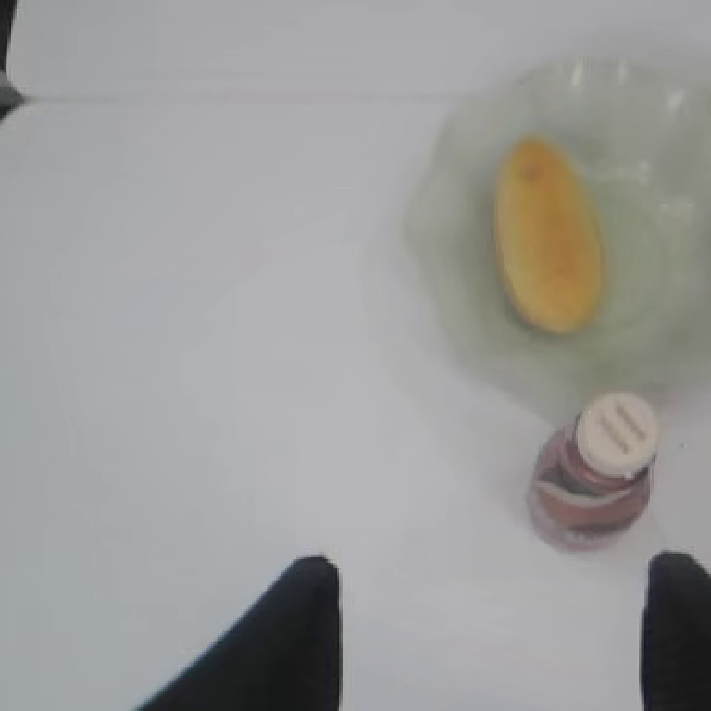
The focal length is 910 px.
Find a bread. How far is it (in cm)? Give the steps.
Location: (545, 230)
Opposite edges: (537, 140), (558, 332)
Apparent span = √((558 − 537)² + (332 − 140)²) = 193 px
Actual span ≈ 11.1 cm
Distance from the camera = focal length × actual span ÷ apparent span = 910 × 11.1 ÷ 193 = 52.3 cm
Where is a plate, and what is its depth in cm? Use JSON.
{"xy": [682, 178], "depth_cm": 55.8}
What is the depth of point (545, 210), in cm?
49.6
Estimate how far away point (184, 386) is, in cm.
53.4
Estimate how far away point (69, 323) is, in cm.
54.8
